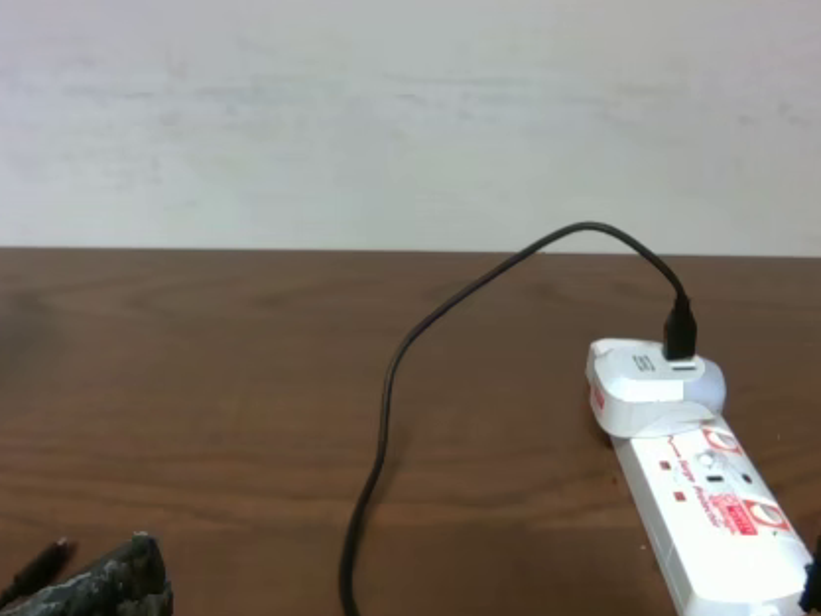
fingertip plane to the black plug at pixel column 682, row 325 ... 24.3 cm
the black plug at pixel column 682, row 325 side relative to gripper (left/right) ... Right
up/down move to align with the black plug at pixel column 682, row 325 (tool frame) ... Down: 5.7 cm
